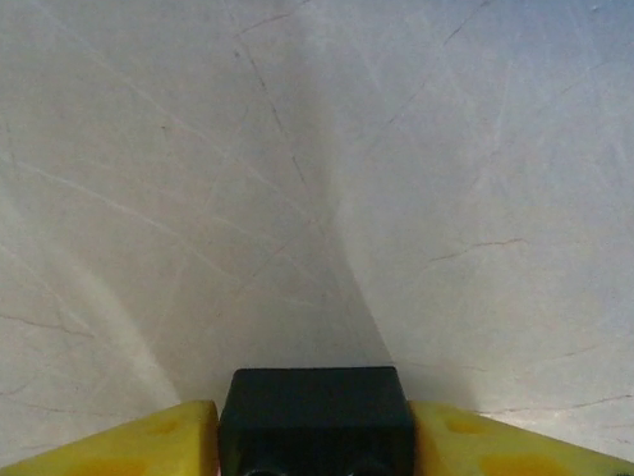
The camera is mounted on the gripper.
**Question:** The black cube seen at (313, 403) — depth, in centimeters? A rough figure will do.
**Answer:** I'd estimate 9 cm.

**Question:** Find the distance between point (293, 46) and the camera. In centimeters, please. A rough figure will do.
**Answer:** 8 cm from the camera.

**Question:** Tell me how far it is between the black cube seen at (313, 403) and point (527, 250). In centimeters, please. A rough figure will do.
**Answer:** About 5 cm, straight-line.

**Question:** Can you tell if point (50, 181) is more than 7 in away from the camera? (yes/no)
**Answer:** no

